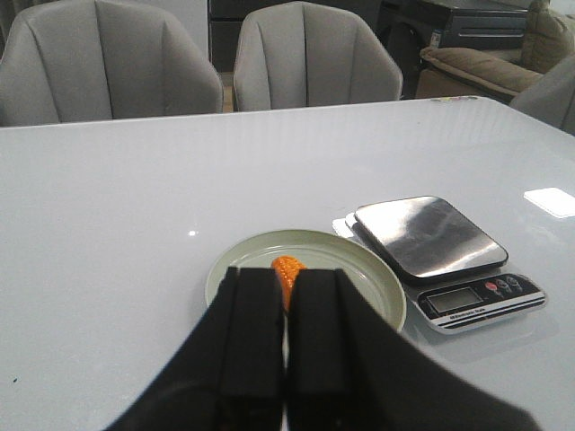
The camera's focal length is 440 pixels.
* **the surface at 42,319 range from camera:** 41.9 cm
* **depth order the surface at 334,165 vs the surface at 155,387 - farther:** The surface at 334,165
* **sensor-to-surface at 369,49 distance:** 121.0 cm
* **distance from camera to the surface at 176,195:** 62.3 cm
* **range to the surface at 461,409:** 6.2 cm
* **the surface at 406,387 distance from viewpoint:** 6.6 cm
